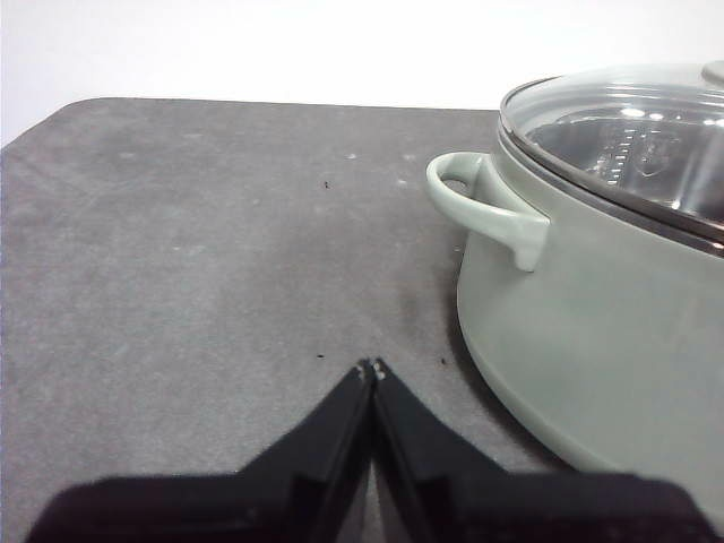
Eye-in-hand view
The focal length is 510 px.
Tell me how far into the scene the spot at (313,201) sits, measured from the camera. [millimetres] 478 millimetres.
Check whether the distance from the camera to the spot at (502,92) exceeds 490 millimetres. Yes.
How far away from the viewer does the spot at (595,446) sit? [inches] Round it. 8 inches.
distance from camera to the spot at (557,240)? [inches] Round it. 8 inches.
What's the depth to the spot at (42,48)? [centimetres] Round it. 69 centimetres.
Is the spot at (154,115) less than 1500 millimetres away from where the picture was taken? Yes.
